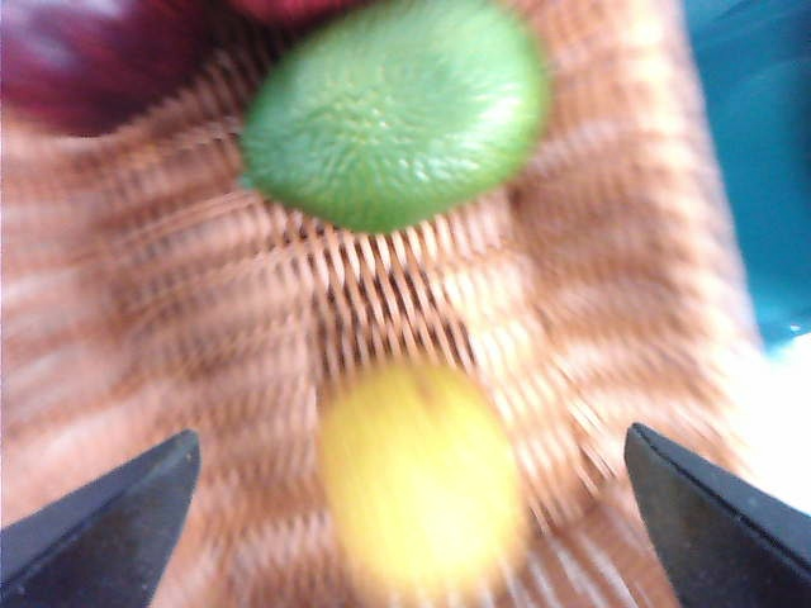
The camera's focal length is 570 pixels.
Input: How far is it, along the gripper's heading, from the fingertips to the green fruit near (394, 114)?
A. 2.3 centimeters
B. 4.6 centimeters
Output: B
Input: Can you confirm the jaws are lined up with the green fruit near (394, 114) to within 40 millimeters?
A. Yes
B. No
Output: B
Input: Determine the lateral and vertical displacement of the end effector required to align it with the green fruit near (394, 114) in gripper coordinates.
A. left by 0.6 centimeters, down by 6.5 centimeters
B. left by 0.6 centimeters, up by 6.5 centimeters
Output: B
